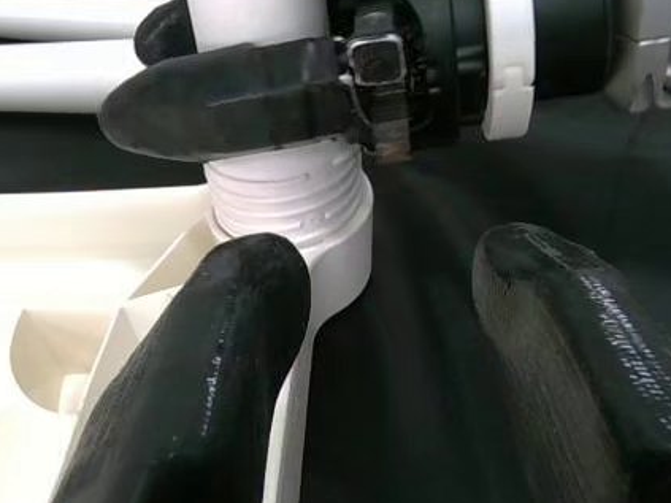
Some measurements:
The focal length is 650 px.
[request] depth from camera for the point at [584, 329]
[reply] 6.7cm
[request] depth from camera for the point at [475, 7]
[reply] 14.3cm
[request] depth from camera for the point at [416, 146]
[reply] 16.6cm
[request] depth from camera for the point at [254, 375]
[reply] 7.0cm
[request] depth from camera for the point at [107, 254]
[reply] 20.8cm
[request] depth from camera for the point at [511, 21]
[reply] 14.0cm
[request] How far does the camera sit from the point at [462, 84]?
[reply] 14.9cm
